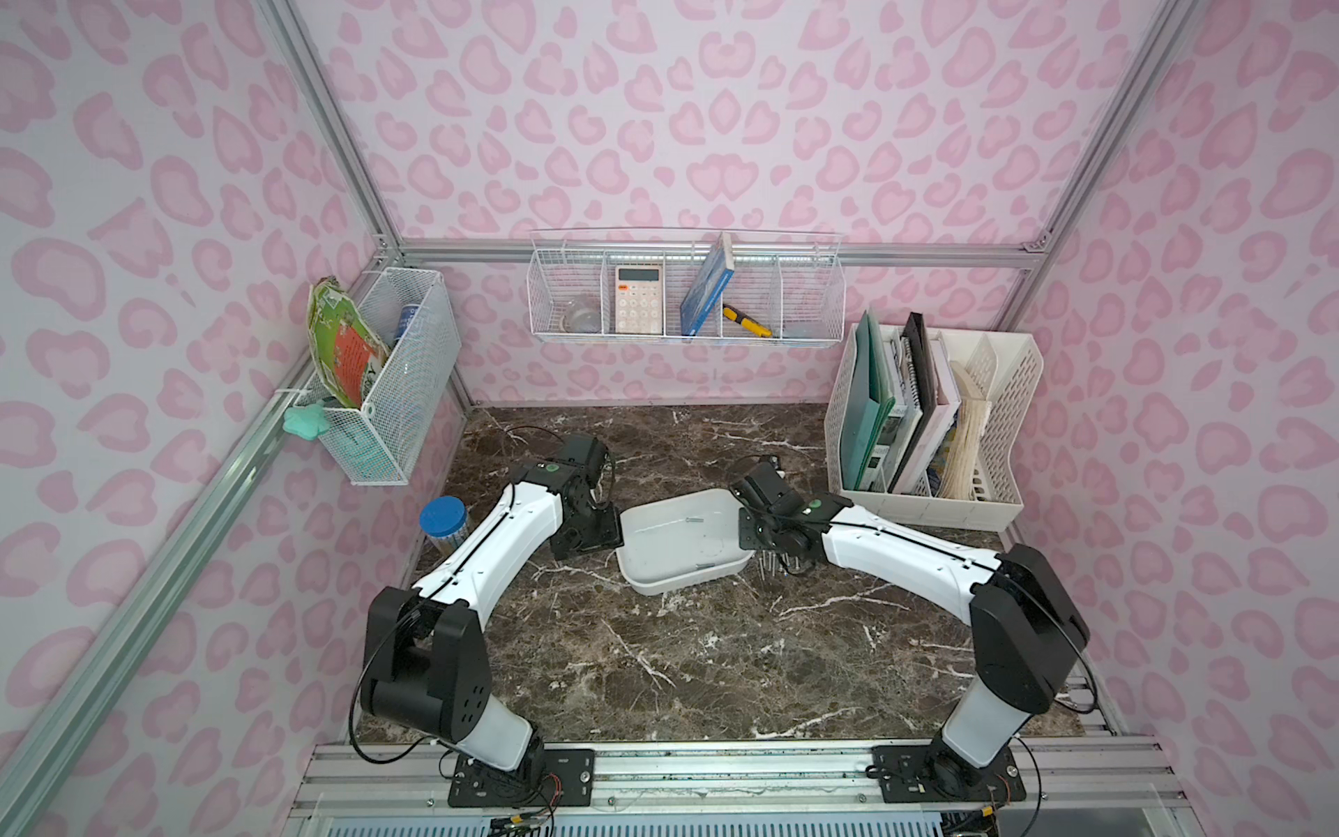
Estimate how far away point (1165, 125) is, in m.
0.747
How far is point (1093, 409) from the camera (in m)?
0.895
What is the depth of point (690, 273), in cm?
98.6
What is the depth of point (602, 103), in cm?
80.8
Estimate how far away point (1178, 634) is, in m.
0.746
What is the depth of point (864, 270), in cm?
102.2
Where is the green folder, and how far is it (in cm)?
(870, 403), 80.5 cm
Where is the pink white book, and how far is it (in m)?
(945, 405), 0.804 m
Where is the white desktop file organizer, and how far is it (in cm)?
(924, 421), 82.9 cm
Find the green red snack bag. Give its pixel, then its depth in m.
(348, 353), 0.771 m
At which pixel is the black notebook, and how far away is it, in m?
(916, 353), 0.892 m
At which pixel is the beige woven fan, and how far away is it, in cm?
(974, 411), 91.5 cm
